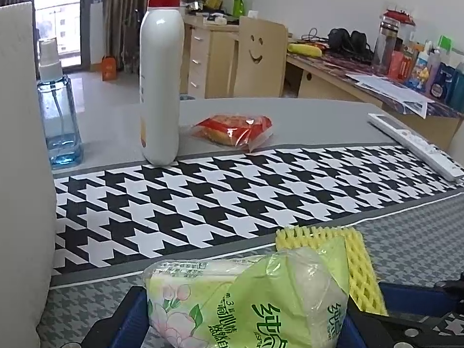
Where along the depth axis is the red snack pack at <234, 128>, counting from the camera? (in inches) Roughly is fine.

12in

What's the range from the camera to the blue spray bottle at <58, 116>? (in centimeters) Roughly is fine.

23cm

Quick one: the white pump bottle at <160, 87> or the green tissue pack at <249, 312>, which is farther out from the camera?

the white pump bottle

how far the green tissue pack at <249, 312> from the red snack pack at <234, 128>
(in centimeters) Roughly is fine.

25cm

